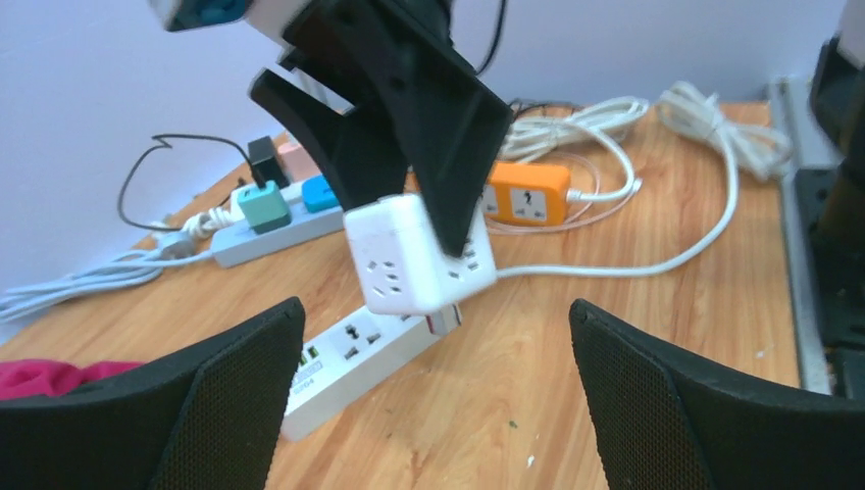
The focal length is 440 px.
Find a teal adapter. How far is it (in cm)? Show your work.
Pixel: (262, 204)
Endpoints: (254, 187), (275, 228)
Apparent size = √((275 - 254)² + (228 - 187)²) = 46 px
Actual size ≈ 4.8 cm
Distance from the camera = focal length · actual size / apparent size = 440 · 4.8 / 46 = 45.9 cm
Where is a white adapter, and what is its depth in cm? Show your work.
Pixel: (415, 280)
Endpoints: (406, 193), (437, 310)
Apparent size = √((437 - 406)² + (310 - 193)²) = 121 px
Actual size ≈ 5.6 cm
Distance from the camera = focal length · actual size / apparent size = 440 · 5.6 / 121 = 20.4 cm
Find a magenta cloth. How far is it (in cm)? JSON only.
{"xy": [34, 377], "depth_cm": 29.0}
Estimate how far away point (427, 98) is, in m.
0.20
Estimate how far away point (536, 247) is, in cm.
40.7
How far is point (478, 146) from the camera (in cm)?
22.1
